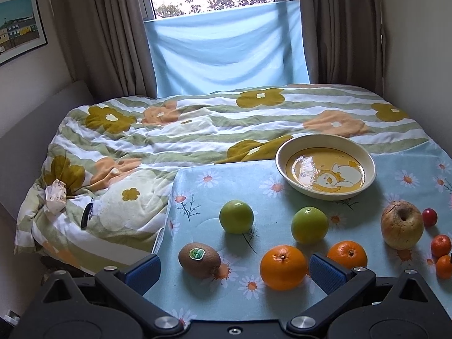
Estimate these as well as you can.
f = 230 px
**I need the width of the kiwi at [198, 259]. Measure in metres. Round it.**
The kiwi at [198, 259]: about 0.06 m.

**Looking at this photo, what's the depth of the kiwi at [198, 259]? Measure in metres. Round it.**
It's about 0.31 m away.

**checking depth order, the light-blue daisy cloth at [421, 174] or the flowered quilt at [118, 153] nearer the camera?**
The nearer one is the light-blue daisy cloth.

